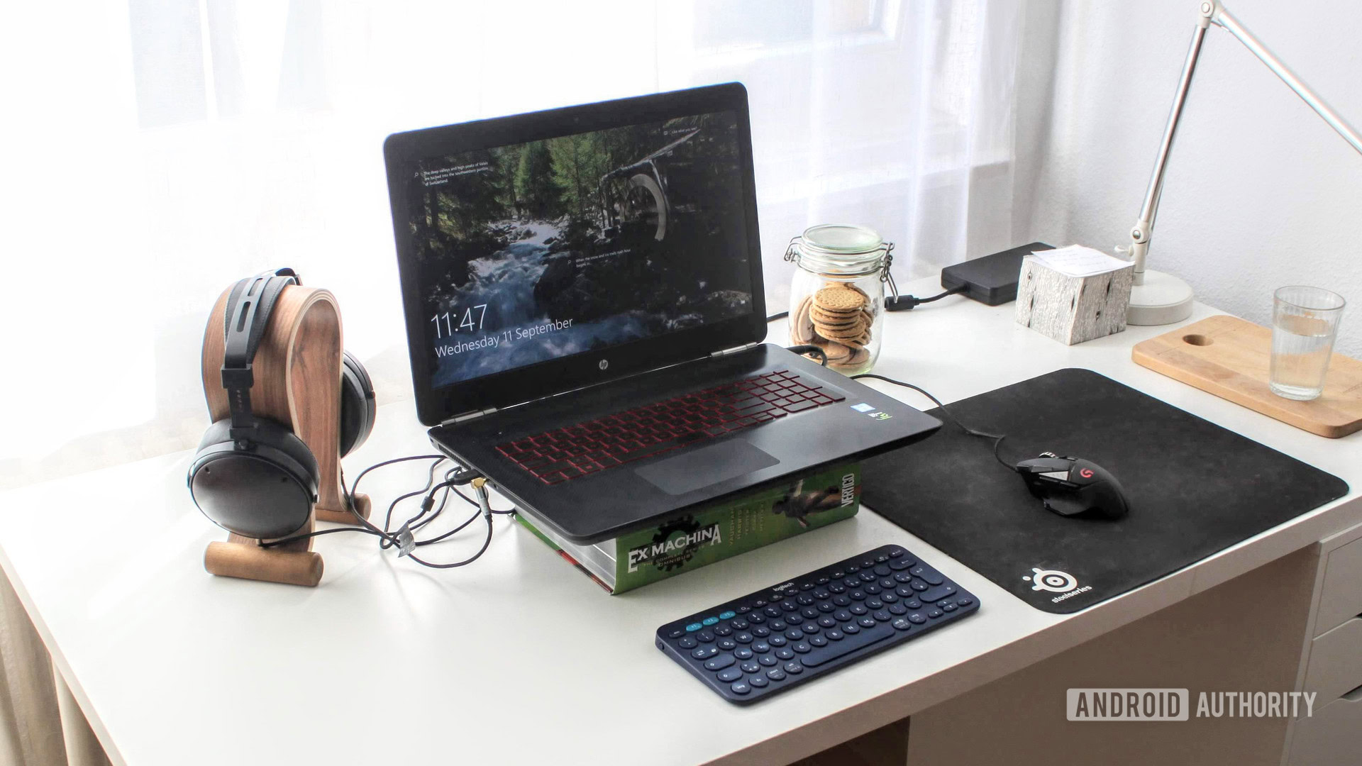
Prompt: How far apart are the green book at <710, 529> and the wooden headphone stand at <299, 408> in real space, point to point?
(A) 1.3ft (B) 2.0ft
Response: (A)

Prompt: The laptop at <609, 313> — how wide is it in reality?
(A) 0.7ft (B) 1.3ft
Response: (B)

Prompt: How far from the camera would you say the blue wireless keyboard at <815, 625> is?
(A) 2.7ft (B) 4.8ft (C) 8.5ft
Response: (B)

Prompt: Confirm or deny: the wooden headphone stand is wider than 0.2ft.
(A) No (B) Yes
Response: (B)

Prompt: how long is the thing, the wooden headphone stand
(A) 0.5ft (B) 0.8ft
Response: (B)

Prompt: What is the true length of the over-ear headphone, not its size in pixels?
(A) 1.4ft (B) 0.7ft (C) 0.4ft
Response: (B)

